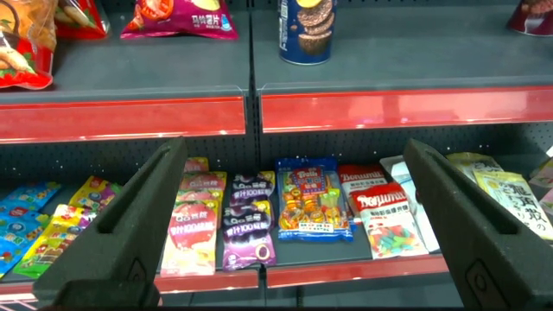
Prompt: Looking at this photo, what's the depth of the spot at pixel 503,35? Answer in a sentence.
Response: Relative to the camera, the spot at pixel 503,35 sits at a depth of 428mm.

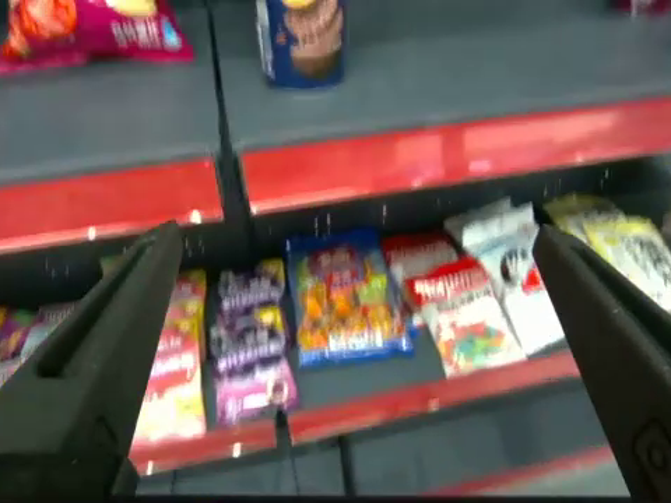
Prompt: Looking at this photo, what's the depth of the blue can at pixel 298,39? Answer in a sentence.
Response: Relative to the camera, the blue can at pixel 298,39 sits at a depth of 326mm.

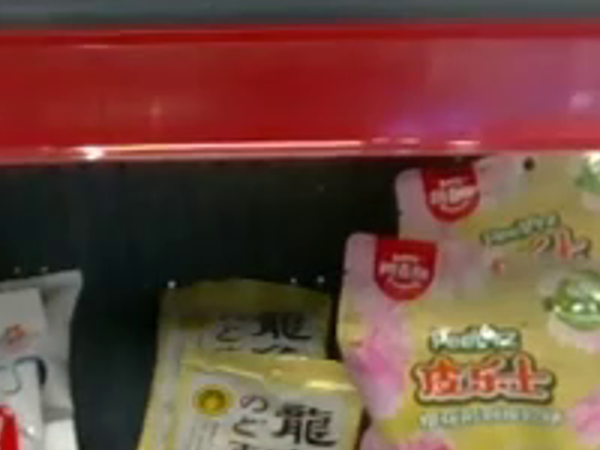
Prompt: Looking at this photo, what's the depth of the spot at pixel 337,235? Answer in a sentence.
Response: Relative to the camera, the spot at pixel 337,235 sits at a depth of 772mm.

